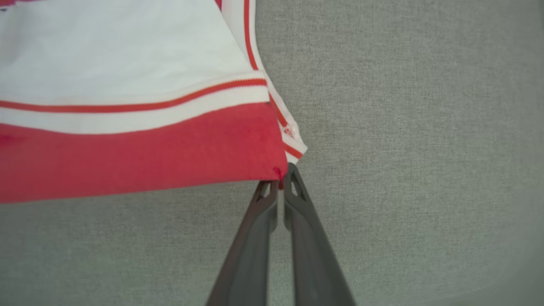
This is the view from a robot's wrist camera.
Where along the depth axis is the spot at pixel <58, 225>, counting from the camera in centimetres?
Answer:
13.3 cm
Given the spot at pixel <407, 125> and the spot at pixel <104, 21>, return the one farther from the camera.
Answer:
the spot at pixel <407, 125>
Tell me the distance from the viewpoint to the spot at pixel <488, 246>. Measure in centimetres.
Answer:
17.3 cm
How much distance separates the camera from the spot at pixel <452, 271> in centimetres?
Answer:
16.9 cm
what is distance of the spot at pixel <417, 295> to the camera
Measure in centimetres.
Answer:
16.4 cm
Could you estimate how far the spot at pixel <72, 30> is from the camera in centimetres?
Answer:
11.2 cm
